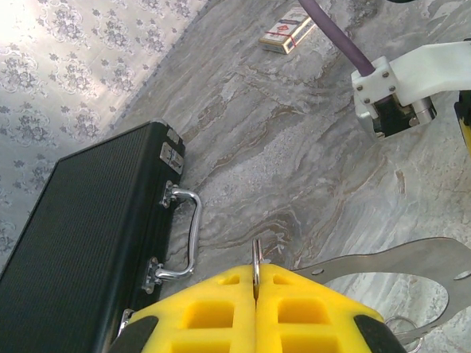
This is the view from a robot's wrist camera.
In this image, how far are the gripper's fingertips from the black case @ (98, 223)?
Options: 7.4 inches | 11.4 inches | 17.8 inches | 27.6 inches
11.4 inches
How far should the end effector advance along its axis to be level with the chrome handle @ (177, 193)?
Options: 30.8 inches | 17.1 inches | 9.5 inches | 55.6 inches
9.5 inches
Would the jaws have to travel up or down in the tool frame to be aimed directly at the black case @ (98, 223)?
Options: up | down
down
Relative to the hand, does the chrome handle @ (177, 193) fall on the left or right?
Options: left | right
left
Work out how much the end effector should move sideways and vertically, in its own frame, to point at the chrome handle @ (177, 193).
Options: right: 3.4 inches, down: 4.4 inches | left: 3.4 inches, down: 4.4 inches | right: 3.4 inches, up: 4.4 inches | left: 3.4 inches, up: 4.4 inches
left: 3.4 inches, down: 4.4 inches
